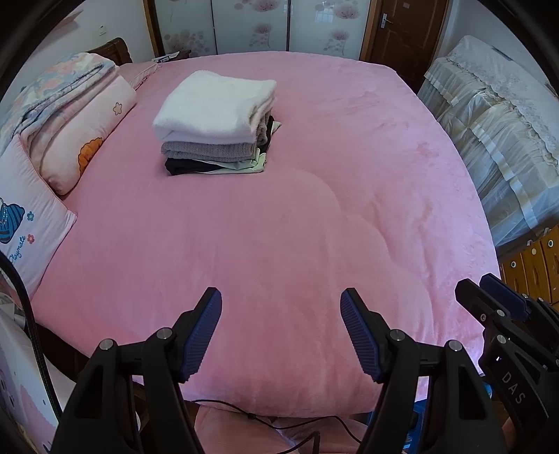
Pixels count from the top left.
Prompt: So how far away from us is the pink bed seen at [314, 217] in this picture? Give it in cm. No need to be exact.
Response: 44 centimeters

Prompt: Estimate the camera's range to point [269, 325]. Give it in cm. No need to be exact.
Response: 34 centimeters

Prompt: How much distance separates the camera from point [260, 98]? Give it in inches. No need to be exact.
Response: 19 inches

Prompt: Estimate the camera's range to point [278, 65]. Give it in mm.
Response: 919 millimeters

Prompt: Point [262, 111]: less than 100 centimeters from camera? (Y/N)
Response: Y

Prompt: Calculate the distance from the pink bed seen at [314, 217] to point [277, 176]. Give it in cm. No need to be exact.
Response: 14 centimeters

